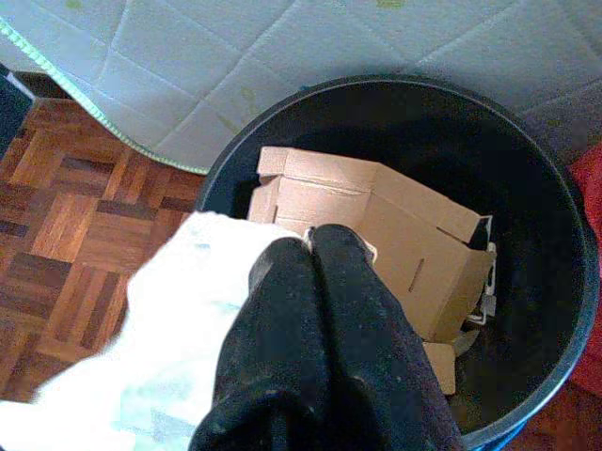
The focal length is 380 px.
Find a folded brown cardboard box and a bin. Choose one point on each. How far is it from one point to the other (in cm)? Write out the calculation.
Folded brown cardboard box: pixel (376, 230), depth ~ 38.7 cm
Bin: pixel (527, 244), depth ~ 30.8 cm
Offset in the image plane ~ 10.8 cm
Depth offset = 38.7 - 30.8 = 7.9 cm
Straight-line distance = sqrt(offset in the image plane**2 + depth offset**2) = sqrt(10.8**2 + 7.9**2) = 13.4 cm
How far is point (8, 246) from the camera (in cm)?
73.5
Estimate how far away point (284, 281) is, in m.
0.067
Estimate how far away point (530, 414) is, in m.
0.230
